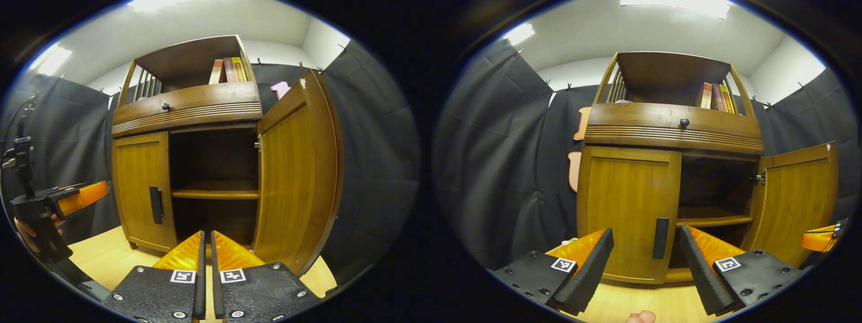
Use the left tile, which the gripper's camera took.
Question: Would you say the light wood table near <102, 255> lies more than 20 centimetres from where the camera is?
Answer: Yes

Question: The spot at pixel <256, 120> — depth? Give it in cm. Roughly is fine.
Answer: 39

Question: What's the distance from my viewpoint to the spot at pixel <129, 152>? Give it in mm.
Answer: 472

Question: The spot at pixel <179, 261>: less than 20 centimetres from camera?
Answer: Yes

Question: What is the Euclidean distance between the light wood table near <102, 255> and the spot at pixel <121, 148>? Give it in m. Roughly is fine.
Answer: 0.62

